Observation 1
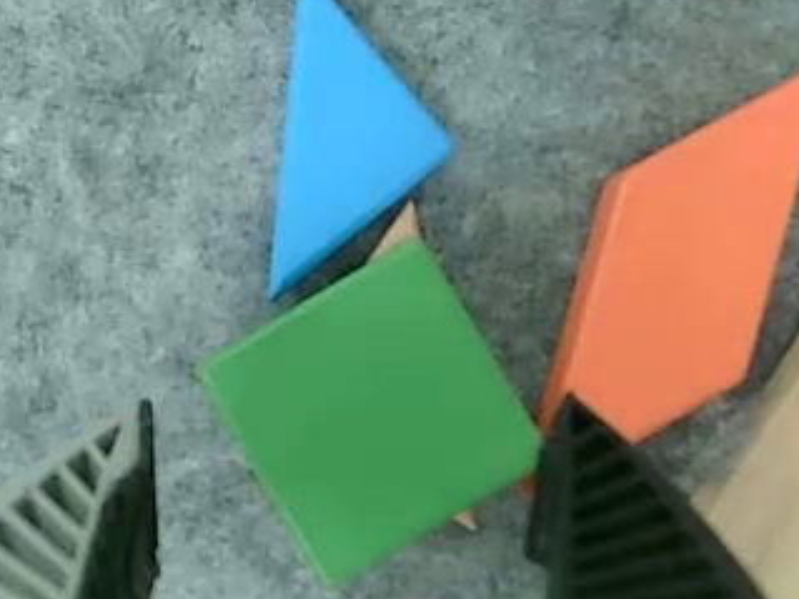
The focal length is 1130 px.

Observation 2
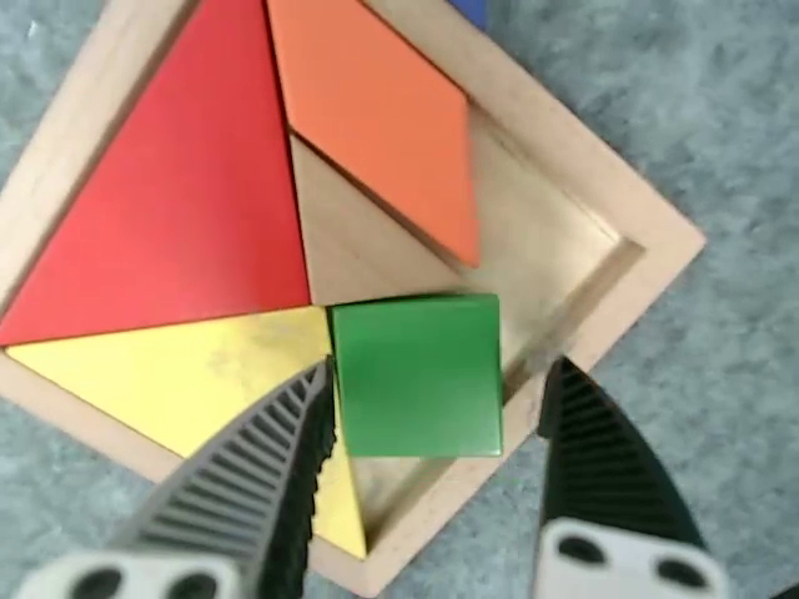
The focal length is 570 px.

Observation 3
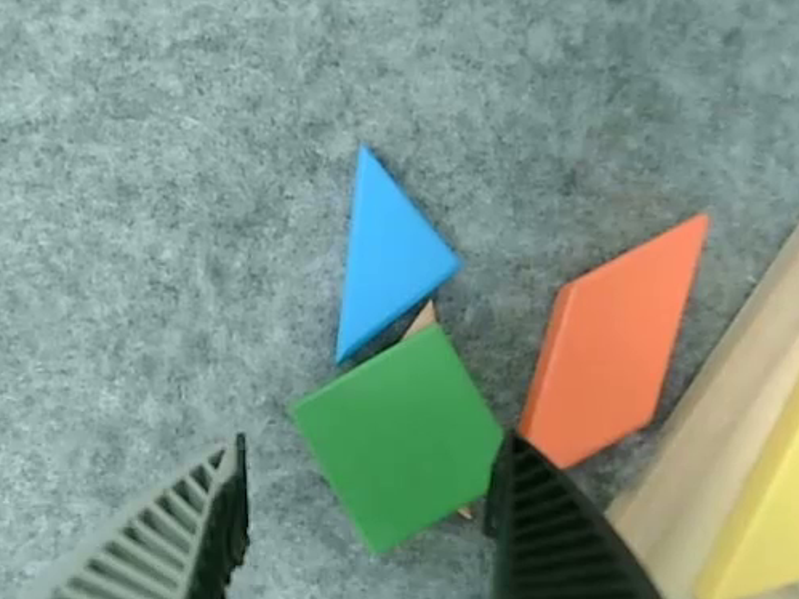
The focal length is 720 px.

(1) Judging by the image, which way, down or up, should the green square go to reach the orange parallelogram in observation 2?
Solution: up
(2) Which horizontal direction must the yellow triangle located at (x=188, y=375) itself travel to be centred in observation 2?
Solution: right
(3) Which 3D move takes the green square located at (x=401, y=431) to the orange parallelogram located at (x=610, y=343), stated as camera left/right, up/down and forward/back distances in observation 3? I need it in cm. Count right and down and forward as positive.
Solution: +4.2, -1.6, +0.9
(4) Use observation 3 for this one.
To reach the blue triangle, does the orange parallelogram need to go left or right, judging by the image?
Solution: left
